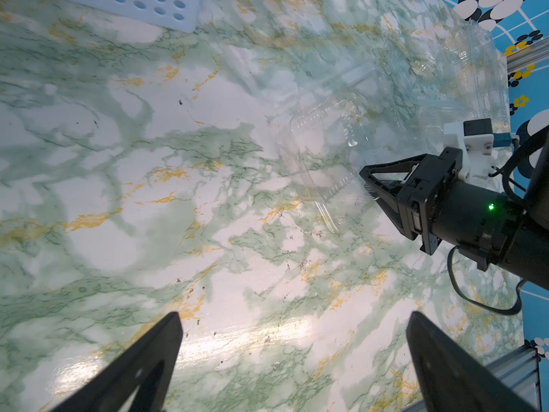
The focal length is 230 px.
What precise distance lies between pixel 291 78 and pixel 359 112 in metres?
0.12

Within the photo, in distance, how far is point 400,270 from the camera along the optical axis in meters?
0.36

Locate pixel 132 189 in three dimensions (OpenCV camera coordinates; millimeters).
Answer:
(-124, -14, 213)

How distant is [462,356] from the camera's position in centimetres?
6.8

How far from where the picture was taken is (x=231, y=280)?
24.7 centimetres

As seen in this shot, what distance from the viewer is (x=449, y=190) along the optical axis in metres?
0.20

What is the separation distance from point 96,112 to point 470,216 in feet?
1.08

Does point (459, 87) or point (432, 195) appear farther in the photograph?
point (459, 87)

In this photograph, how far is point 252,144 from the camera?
260 mm

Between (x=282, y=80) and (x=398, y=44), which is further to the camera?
(x=398, y=44)

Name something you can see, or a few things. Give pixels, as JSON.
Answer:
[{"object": "clear container", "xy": [320, 160]}]

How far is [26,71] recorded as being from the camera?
185 mm

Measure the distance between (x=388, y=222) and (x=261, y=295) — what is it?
0.728ft

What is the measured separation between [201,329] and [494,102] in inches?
30.78

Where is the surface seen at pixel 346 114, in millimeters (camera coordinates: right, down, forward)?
(106, -125, 321)

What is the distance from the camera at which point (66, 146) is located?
0.20m

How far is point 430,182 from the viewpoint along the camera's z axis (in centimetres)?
19.7

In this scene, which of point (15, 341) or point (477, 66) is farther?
point (477, 66)
